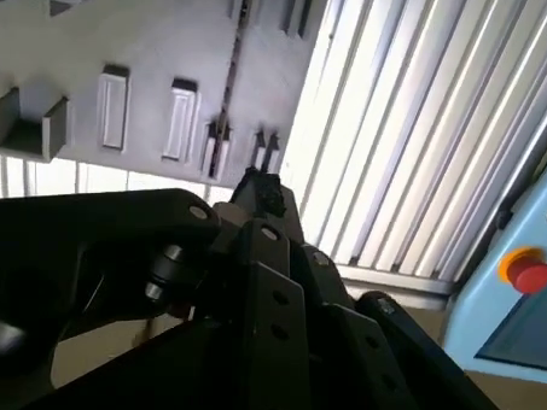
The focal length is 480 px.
Q: Find out if the spot at [127, 151] is farther than 0.51 m from the camera
A: nope
Q: Is the distance from the camera to the spot at [519, 297] smaller than the distance from the camera to the spot at [110, 128]?
A: nope
Q: Let me know the depth of the spot at [515, 30]. Round it.
A: 0.34 m
